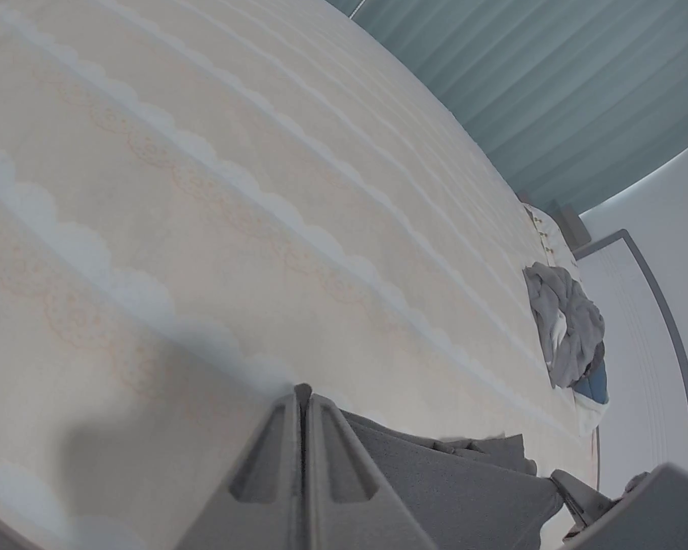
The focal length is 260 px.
<question>Depth reading at pixel [437, 271]? Tell me briefly.</question>
<answer>The camera is separated from pixel [437, 271] by 21.3 centimetres.</answer>
<question>I need to know which of pixel [264, 248] and pixel [458, 329] is farther from the camera. Tell me briefly.</question>
<answer>Of the pair pixel [264, 248] and pixel [458, 329], the one farther out is pixel [458, 329].</answer>
<question>What distance is pixel [100, 393] from the camera at? Tell me briefly.</question>
<answer>In this image, the depth of pixel [100, 393] is roughly 5.4 centimetres.</answer>
<question>Estimate depth: pixel [163, 436]. Tell me briefly.</question>
<answer>The camera sees pixel [163, 436] at a depth of 6.2 centimetres.</answer>
